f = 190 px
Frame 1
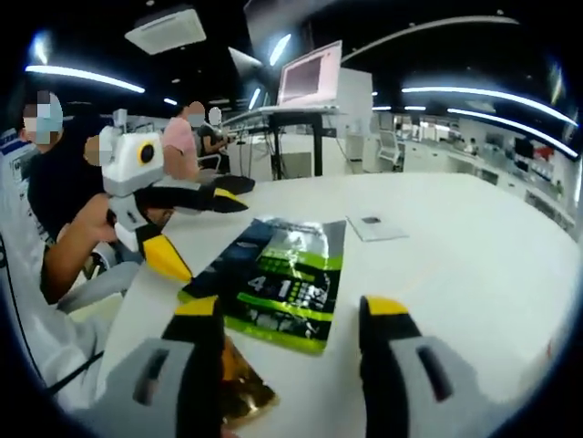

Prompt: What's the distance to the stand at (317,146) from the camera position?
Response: 73.7 centimeters

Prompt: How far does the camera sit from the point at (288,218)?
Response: 26.1 centimeters

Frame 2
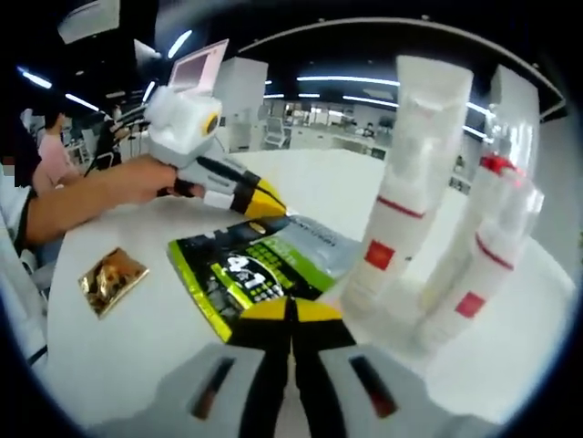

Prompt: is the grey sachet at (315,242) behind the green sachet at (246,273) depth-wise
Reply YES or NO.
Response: YES

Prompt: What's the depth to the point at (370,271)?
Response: 10.2 centimeters

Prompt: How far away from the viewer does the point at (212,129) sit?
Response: 17.4 centimeters

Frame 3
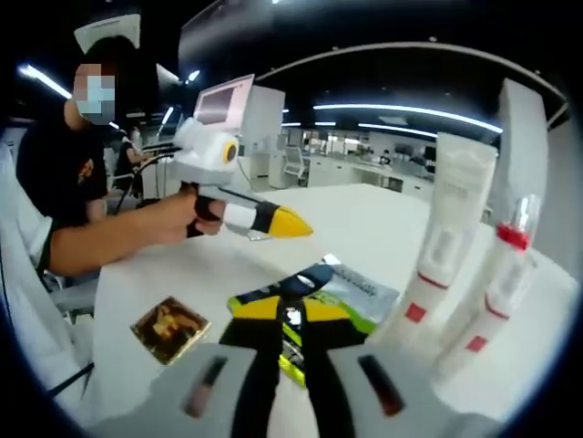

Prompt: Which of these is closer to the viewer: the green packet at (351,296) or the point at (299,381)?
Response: The point at (299,381)

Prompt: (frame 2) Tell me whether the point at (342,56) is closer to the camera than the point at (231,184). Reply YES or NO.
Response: NO

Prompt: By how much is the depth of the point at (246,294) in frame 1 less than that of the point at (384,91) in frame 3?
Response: 312.6 centimeters

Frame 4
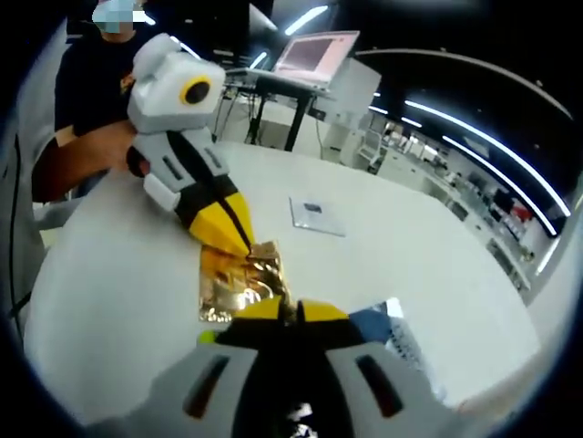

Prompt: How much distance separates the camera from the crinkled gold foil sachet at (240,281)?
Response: 13.9 centimeters

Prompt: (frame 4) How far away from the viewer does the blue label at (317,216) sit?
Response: 23.9 centimeters

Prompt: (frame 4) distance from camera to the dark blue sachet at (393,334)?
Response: 11.9 centimeters

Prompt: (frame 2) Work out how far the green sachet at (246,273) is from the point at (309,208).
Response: 15.9 centimeters

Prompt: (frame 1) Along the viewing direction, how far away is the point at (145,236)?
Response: 12.8 centimeters

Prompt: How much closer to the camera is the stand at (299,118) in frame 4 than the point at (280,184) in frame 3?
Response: 327.3 centimeters

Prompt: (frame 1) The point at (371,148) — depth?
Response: 331.4 centimeters

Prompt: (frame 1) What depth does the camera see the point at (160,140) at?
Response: 17.0 centimeters

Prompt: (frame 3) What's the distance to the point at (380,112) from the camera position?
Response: 439.2 centimeters

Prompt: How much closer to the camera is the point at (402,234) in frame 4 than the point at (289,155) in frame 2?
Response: 32.3 centimeters

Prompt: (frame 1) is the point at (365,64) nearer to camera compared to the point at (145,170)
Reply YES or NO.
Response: NO

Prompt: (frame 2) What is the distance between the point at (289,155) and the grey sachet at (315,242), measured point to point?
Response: 47.3 centimeters

